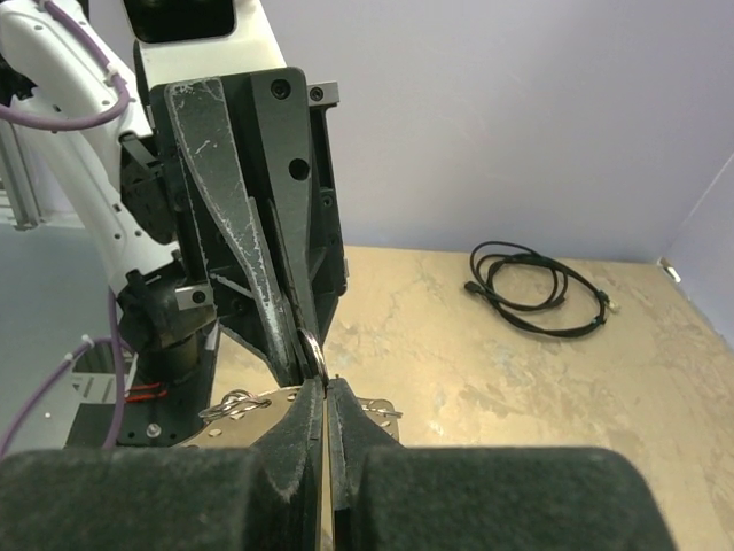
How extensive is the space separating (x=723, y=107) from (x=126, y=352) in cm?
86.4

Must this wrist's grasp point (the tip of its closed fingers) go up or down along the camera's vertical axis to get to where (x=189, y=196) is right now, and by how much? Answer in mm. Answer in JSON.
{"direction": "up", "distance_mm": 59}

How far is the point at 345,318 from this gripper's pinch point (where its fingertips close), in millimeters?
515

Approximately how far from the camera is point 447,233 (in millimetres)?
817

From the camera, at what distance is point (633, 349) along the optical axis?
703mm

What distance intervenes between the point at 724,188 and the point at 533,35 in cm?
40.8

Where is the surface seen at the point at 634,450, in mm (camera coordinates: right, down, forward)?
(299, 196, 573)

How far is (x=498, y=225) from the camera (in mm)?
820

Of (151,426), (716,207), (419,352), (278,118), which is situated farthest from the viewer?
(716,207)

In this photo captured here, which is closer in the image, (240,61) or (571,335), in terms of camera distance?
(240,61)

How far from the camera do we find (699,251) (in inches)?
32.80

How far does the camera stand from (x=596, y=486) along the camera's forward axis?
3.3 cm

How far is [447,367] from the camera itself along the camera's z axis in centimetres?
62.2

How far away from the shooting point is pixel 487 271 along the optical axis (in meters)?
0.786

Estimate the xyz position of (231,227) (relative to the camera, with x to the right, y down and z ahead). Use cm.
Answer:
(-4.8, -1.7, 17.1)

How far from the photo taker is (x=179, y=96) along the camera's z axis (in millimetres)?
180

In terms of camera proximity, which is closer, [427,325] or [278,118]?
[278,118]

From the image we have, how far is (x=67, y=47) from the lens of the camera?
35.3 centimetres

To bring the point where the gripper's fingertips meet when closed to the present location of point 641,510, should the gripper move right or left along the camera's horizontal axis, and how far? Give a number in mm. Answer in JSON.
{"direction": "right", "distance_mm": 30}

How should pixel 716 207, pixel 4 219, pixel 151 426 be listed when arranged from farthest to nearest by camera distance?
pixel 716 207
pixel 4 219
pixel 151 426

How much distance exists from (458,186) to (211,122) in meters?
0.623

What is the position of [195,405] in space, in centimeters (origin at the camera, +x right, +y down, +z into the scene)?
(-18.0, 13.7, 50.9)

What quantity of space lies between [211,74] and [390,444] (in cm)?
17.0

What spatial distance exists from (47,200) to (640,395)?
85.6 cm

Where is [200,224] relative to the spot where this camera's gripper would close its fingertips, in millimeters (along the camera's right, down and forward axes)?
(-55, -49, 50)

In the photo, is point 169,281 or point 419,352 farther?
point 419,352

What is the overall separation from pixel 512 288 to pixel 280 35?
476 mm
